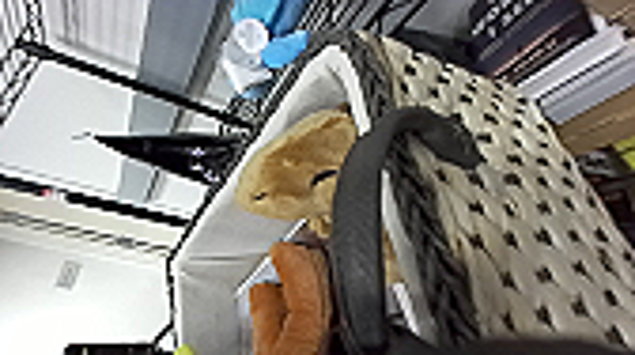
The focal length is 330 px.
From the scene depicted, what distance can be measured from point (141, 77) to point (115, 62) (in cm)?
7.0

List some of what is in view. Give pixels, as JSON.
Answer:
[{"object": "orange-brown plush toy", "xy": [285, 179]}, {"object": "basket", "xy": [512, 198]}]

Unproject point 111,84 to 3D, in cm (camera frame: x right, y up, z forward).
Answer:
(-55.5, 27.1, 92.8)

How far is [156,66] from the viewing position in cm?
85.9

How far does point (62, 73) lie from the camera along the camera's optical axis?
910 millimetres

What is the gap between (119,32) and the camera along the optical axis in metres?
0.788

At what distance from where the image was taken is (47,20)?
30.83 inches

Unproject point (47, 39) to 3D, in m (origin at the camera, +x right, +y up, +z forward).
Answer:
(-0.659, 0.357, 0.828)

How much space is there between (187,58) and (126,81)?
216 mm

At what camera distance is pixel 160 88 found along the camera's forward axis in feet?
3.033

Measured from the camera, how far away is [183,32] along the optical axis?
76.7 cm

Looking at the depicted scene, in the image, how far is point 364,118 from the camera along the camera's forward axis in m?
0.168

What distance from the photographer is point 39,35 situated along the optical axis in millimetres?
821
